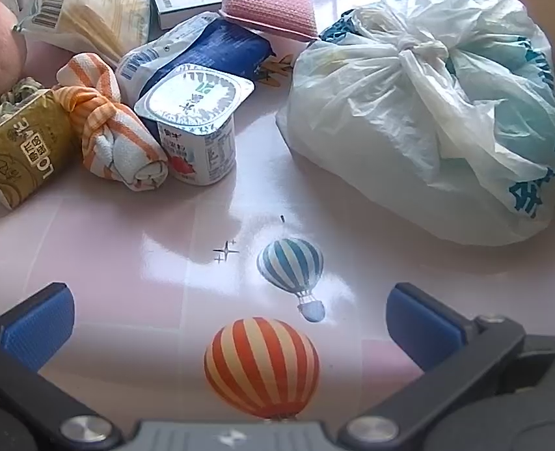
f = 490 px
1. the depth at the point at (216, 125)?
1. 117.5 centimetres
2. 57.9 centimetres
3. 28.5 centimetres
3
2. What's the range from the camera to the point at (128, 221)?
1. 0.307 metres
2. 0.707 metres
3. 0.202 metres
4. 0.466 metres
1
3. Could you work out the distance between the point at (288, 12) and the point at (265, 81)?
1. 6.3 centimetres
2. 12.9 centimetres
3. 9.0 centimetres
1
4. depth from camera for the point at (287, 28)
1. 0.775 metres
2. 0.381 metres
2
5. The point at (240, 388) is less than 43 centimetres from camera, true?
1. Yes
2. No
1
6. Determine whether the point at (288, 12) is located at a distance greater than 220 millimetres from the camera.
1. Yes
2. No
1
